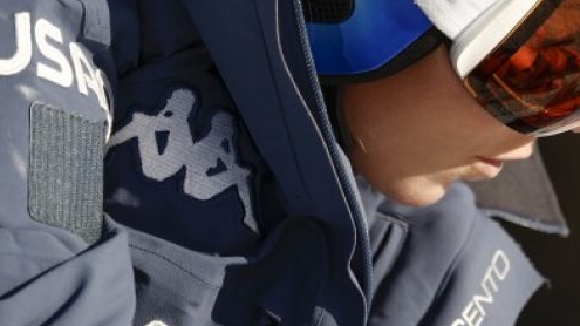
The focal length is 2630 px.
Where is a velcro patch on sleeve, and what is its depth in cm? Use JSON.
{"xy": [67, 171], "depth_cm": 106.2}
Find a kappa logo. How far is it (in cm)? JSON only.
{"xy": [190, 153], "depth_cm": 117.0}
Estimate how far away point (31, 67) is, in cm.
105.8
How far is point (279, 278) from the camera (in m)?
1.214
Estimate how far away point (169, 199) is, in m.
1.163
